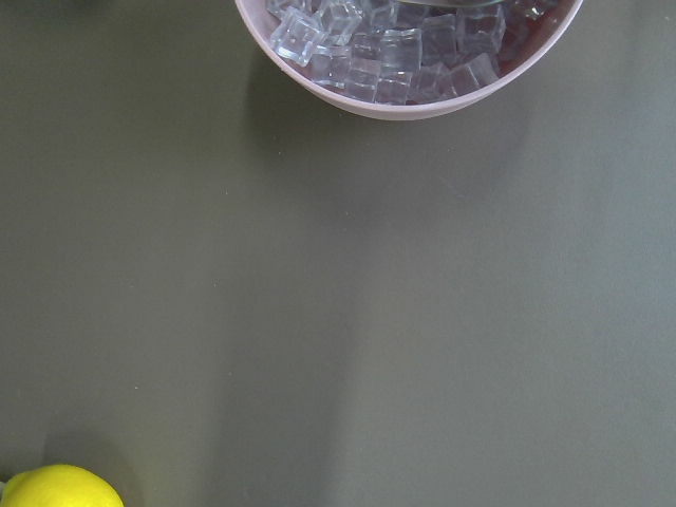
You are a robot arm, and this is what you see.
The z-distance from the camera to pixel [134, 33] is 378 mm.
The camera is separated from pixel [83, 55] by 381 mm.
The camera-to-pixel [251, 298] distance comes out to 357 mm.
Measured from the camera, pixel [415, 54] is 299 mm away.
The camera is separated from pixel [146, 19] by 377 mm.
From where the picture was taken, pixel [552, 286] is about 336 mm away.
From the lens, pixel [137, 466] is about 357 mm away.
